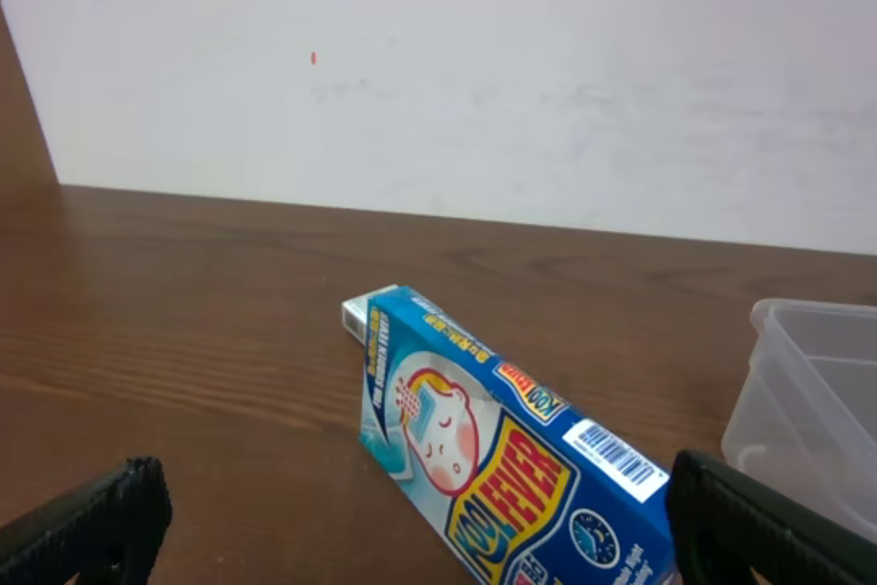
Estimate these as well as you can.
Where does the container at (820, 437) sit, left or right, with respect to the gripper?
Right
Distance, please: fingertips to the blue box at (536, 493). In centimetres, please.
13.1 cm
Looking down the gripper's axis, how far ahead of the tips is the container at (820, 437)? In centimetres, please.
10.3 cm
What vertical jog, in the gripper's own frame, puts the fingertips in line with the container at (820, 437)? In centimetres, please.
Down by 8.2 cm
